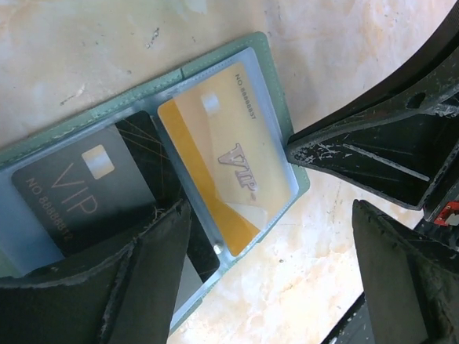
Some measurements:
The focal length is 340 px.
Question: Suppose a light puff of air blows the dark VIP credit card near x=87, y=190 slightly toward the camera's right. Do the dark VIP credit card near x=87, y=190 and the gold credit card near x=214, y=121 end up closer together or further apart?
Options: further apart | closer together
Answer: closer together

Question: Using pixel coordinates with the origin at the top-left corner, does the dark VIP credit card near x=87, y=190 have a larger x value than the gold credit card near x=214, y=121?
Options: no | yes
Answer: no

